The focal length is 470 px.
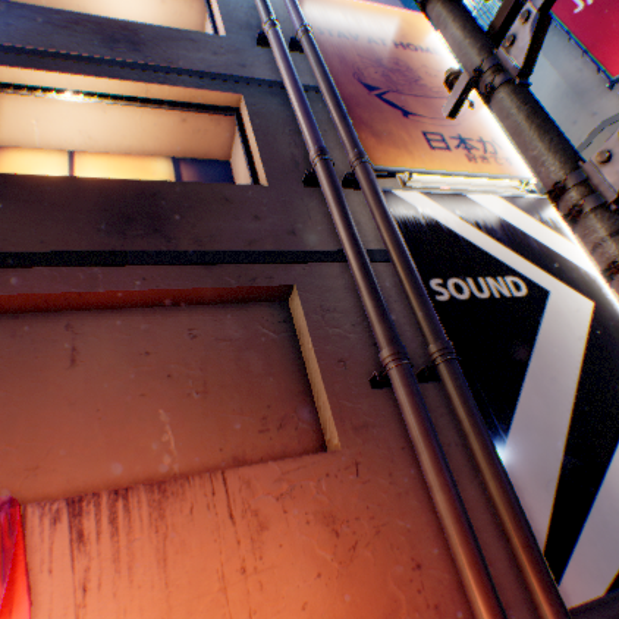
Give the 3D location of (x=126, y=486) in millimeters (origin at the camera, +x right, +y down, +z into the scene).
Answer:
(-1342, 1302, 3439)

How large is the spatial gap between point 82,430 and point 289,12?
660cm

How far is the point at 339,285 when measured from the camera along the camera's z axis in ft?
15.5

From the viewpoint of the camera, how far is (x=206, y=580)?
301cm

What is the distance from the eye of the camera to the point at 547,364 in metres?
4.68

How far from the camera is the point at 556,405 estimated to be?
4417 mm

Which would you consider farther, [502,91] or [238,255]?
[238,255]

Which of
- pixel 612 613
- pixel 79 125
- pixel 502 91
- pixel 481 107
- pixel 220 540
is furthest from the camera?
pixel 481 107

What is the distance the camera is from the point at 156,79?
5731 millimetres

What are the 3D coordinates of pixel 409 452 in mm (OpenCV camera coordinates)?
(844, 1203, 3930)

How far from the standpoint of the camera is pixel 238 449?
3.82m

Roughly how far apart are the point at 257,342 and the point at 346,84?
13.8 ft

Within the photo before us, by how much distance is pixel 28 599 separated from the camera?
2.61 metres

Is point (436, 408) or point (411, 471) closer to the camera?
point (411, 471)

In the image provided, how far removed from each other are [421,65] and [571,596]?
7.32 meters

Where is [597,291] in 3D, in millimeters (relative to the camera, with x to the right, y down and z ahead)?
(3433, -215, 5592)

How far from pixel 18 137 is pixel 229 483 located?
512cm

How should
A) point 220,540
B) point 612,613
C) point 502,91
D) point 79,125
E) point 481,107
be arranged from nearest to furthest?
point 502,91 → point 220,540 → point 612,613 → point 79,125 → point 481,107

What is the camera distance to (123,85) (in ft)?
18.3

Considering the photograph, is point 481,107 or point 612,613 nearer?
point 612,613

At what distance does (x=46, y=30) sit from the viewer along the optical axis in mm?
5659

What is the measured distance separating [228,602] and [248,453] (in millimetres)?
1088

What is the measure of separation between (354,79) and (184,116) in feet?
8.08
